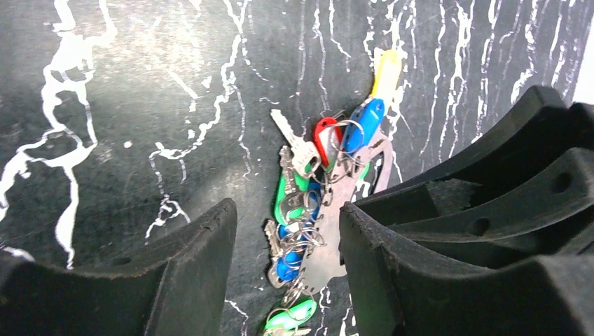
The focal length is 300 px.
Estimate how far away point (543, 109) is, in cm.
12.7
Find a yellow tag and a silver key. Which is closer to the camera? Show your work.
Yellow tag: at (389, 69), depth ≈ 24.0 cm
Silver key: at (306, 155), depth ≈ 20.9 cm
Compare the depths: 20.9 < 24.0
Closer: silver key
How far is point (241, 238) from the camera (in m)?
0.197
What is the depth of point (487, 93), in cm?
34.6
